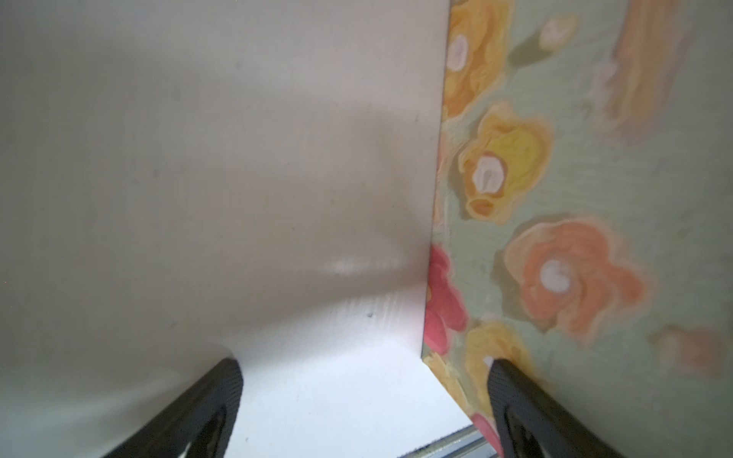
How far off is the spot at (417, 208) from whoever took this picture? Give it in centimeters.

~11.7 cm

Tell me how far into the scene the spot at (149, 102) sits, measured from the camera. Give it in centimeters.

~6.8 cm

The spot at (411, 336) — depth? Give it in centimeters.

~13.9 cm

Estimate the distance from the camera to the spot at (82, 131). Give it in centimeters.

~6.4 cm

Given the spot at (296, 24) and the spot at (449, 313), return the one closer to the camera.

the spot at (296, 24)

